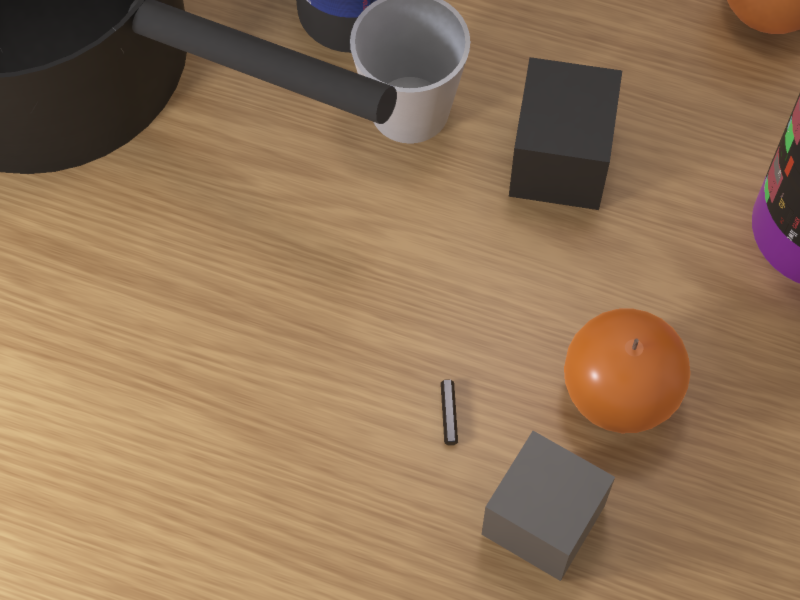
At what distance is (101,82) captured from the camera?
95.3cm

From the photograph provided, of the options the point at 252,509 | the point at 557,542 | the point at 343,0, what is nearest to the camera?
the point at 557,542

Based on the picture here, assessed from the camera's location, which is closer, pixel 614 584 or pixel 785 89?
pixel 614 584

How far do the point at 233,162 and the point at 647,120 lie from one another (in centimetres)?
26.7

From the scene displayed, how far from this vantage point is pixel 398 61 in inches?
40.43

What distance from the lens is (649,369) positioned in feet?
2.913

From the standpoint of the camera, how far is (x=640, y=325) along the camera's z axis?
90.0 cm

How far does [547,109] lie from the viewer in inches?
37.98

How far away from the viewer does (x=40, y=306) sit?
0.977 m

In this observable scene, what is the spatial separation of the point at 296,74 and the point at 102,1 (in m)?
0.239

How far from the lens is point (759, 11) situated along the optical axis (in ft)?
3.343

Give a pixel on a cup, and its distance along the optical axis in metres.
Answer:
[413, 60], 1.028 metres

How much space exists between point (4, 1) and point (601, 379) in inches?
18.97

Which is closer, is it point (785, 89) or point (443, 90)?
point (443, 90)

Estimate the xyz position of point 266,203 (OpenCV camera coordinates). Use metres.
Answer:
(-0.084, -0.061, 1.007)

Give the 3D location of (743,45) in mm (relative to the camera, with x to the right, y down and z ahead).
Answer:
(227, -168, 1055)

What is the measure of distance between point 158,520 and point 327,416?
0.115m

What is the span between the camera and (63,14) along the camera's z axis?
3.488 feet

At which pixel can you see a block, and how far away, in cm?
(565, 133), 95.8 cm
